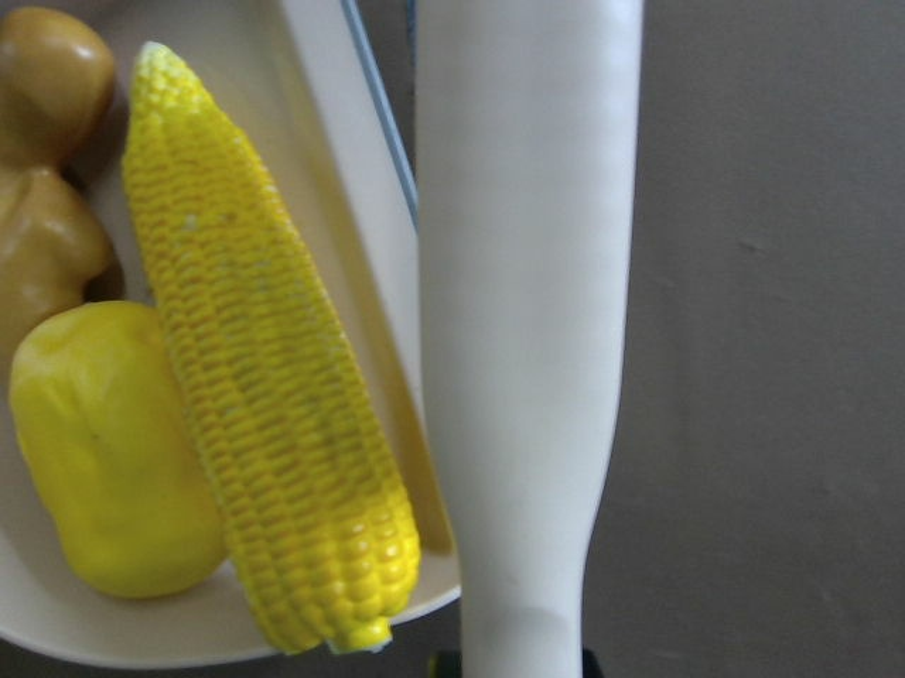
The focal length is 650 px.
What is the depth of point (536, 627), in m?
0.108
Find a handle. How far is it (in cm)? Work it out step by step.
Location: (526, 113)
Edges: (423, 339), (622, 339)
Apparent size = 622 - 423 = 199 px
True size ≈ 3.4 cm
Depth = focal length * true size / apparent size = 650 * 3.4 / 199 = 11.1 cm
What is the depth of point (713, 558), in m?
0.239
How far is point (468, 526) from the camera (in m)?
0.112
